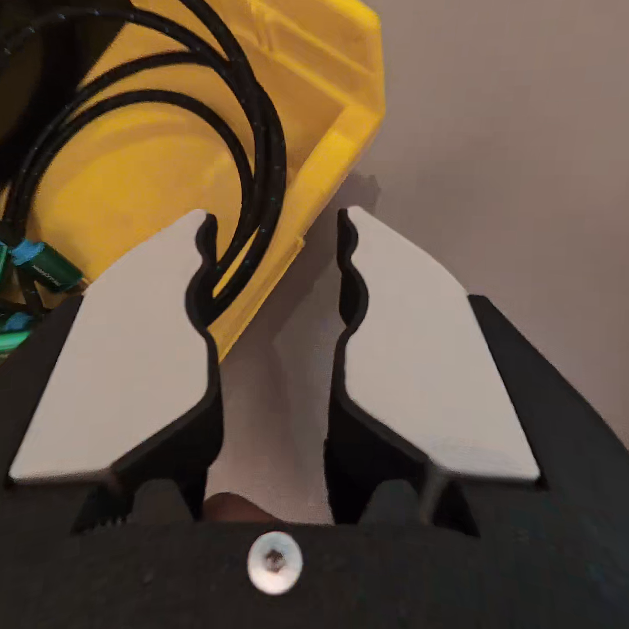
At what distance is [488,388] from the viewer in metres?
0.078

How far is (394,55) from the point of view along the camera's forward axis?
0.225 meters

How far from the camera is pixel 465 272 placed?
0.237m

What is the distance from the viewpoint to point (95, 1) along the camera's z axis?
190mm

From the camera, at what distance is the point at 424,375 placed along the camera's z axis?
0.260 feet

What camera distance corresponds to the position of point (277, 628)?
4.9cm

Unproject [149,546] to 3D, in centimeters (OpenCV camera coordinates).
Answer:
(-1.9, 2.5, 5.3)

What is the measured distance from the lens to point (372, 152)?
0.231m

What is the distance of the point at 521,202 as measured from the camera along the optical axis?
0.233 metres

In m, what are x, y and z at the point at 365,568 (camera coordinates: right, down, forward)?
(0.005, 0.026, 0.054)

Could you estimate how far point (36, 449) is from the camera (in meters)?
0.065
